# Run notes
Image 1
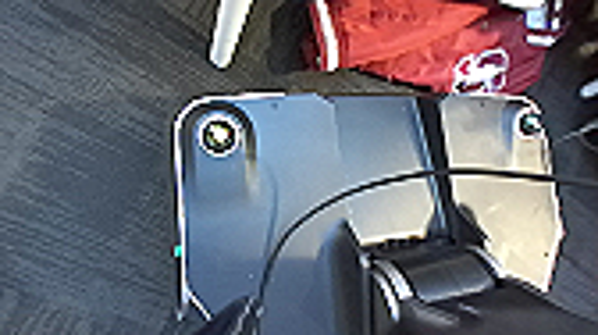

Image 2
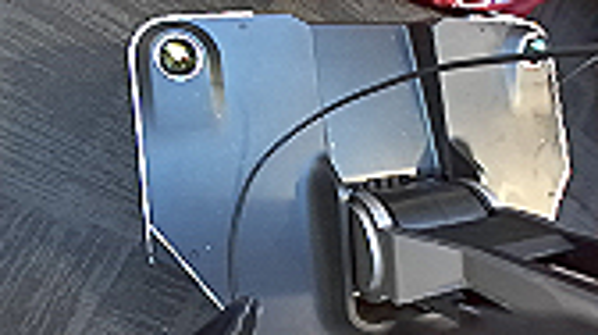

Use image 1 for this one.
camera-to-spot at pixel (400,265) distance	400 mm
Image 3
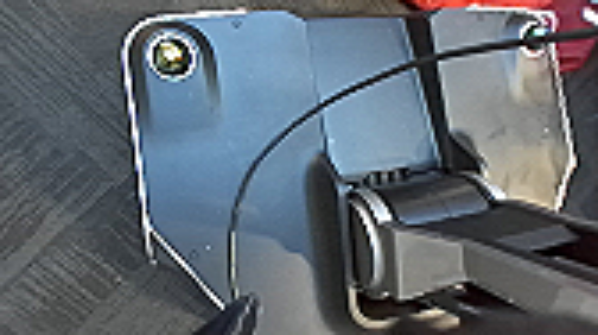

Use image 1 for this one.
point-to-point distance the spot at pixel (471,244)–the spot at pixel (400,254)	130 mm
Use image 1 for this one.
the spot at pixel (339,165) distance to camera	442 mm
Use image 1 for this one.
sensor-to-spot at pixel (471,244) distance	481 mm
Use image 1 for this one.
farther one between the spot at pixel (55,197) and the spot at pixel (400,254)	the spot at pixel (55,197)
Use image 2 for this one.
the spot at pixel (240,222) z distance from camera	383 mm
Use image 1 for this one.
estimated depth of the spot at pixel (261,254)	419 mm
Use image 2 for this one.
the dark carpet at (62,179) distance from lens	634 mm
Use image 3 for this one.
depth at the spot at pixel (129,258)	656 mm
